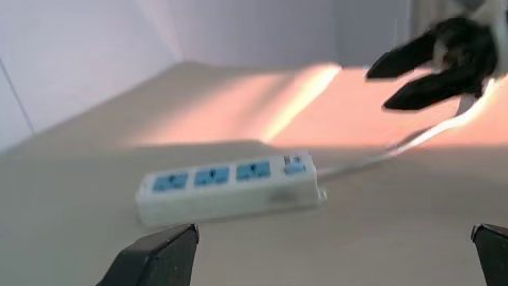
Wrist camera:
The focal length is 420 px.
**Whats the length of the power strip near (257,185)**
179 millimetres

